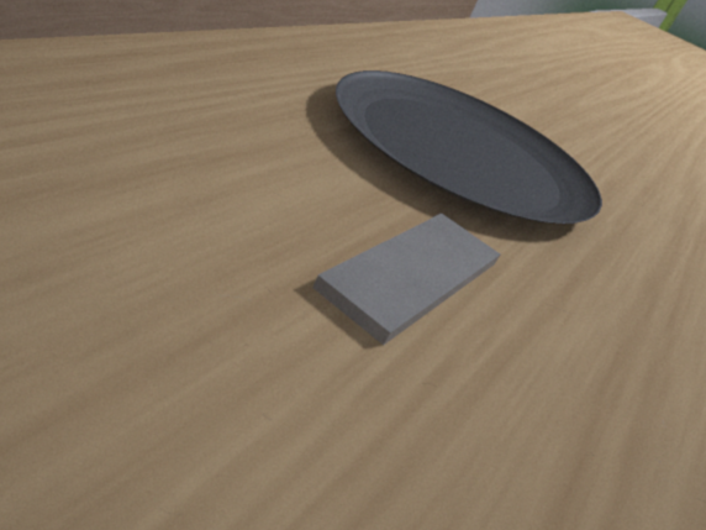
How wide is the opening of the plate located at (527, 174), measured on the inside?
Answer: about 16 cm
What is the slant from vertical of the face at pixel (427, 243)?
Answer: about 90 degrees
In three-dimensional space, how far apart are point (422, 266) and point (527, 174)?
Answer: about 16 cm
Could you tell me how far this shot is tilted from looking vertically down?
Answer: about 58 degrees
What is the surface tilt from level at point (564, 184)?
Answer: about 17 degrees
